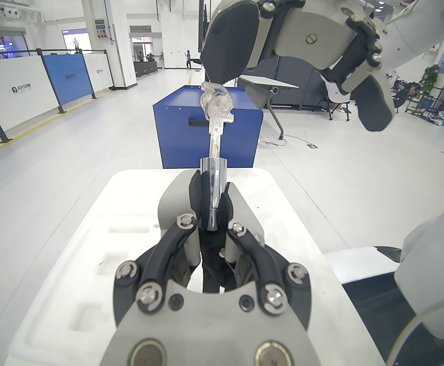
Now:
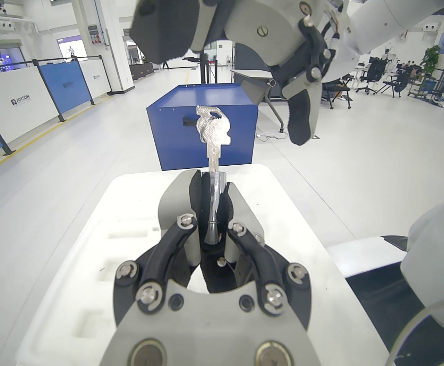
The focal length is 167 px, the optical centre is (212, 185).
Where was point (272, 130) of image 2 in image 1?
[272, 136]
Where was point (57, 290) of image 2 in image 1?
[53, 282]
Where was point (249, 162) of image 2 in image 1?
[251, 166]
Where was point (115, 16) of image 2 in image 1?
[123, 12]
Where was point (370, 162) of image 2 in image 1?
[366, 173]
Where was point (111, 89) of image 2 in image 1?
[113, 84]
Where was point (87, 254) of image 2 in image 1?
[86, 247]
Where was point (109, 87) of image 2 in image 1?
[112, 82]
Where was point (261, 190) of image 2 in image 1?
[261, 194]
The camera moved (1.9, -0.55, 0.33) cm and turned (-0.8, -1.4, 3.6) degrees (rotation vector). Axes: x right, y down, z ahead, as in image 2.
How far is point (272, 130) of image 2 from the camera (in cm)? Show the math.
In image 1: (272, 136)
Lens distortion: small
Corrected for the turn = (272, 136) rotated by (0.8, 1.4, -3.6) degrees = (274, 129)
Parallax in x = 274 - 272 = 2 px, too small to triangulate
Estimated depth ~ 255.8 cm
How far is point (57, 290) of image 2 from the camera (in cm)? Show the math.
In image 1: (53, 282)
Lens distortion: too large to triangulate
Estimated depth ~ 27.9 cm
